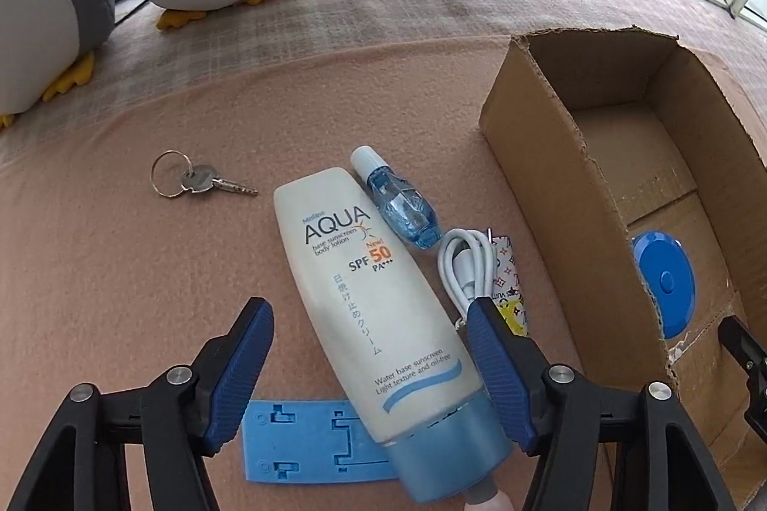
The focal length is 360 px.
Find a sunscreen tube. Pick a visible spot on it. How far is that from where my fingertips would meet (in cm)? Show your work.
Where the fingertips would meet: pixel (370, 302), depth ~ 13.1 cm
Sunscreen tube: pixel (405, 370), depth ~ 10.9 cm
Ahead = object depth - fingertip depth = 10.9 - 13.1 = -2.2 cm
Right of the fingertips ~ 1.2 cm
Down from the fingertips ~ 1.8 cm
Total distance = sqrt(ahead**2 + right**2 + down**2) = sqrt((-2.2)**2 + 1.2**2 + 1.8**2) = 3.1 cm
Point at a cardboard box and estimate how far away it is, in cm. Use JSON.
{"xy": [613, 135], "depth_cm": 18.7}
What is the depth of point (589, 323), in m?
0.125
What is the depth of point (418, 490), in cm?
9.2
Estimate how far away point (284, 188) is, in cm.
15.5
